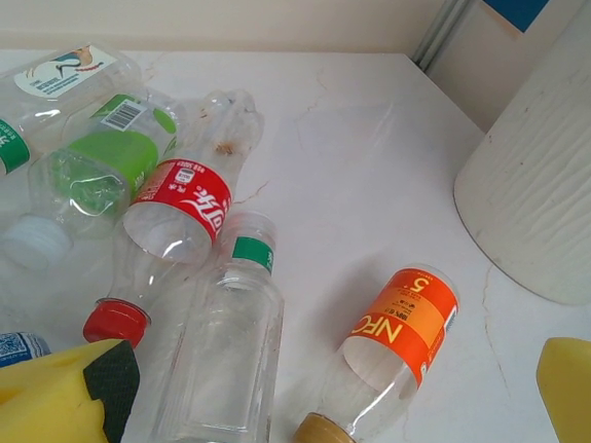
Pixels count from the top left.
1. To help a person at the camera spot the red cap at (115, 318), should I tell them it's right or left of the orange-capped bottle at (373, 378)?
left
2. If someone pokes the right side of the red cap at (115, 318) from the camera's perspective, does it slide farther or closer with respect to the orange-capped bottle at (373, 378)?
farther
